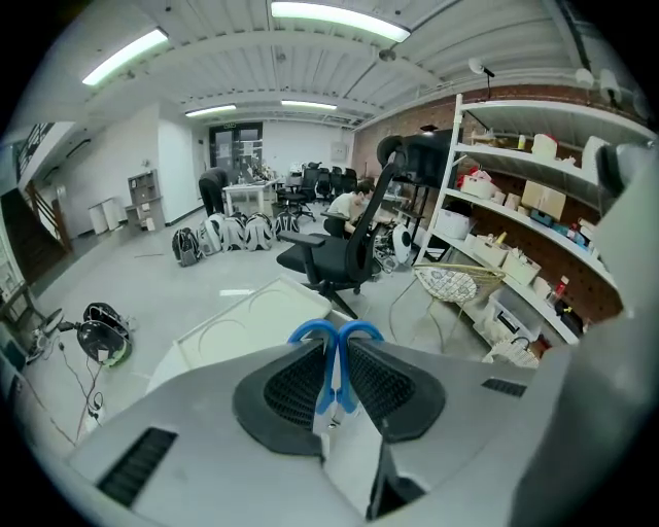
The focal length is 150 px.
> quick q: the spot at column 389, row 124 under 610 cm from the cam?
Yes.
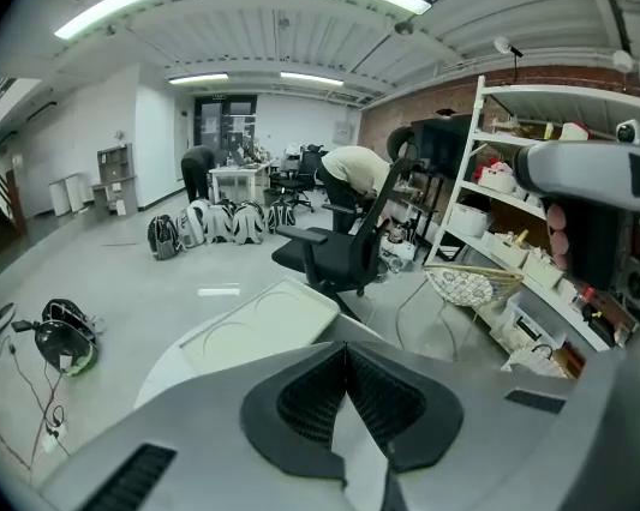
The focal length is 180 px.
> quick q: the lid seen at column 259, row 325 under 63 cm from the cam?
Yes.
